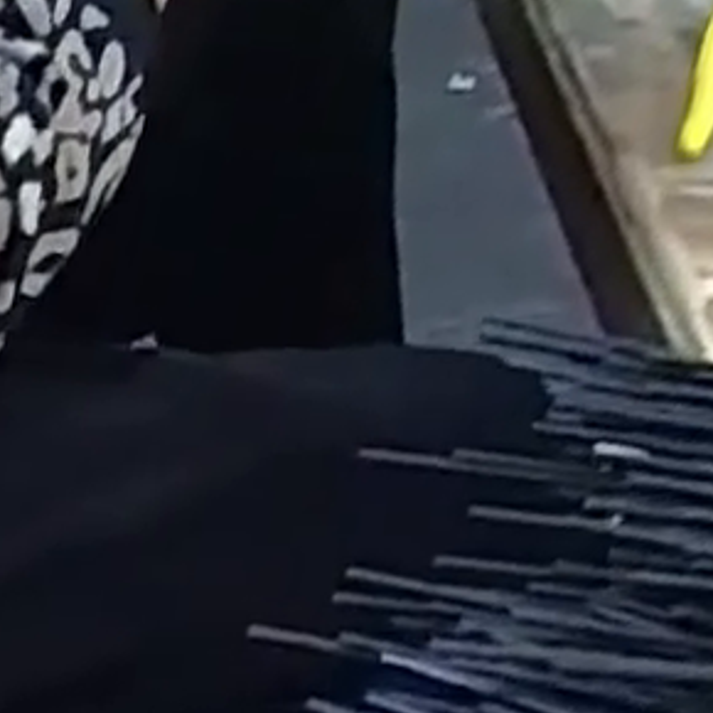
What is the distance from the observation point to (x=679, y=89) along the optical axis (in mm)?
611

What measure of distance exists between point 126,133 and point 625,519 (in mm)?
219

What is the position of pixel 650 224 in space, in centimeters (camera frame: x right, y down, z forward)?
(8.8, -3.9, 55.3)

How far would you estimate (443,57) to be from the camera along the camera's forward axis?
213.3 centimetres

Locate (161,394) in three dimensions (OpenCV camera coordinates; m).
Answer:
(-0.067, 0.013, 0.632)

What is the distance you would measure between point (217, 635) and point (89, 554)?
50 mm

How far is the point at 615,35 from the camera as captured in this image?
0.65m

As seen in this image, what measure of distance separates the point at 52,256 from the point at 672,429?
21.0 centimetres

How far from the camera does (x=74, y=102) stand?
0.61m

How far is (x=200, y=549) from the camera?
1.943 feet

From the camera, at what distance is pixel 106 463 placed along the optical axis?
0.62m

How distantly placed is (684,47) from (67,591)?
0.28m

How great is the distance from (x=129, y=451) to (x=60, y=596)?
0.06m

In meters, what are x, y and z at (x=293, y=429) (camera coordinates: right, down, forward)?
(-0.021, 0.024, 0.606)

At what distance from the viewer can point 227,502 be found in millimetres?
596

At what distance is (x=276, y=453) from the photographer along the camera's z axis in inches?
23.63

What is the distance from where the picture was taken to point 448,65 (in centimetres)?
212.5
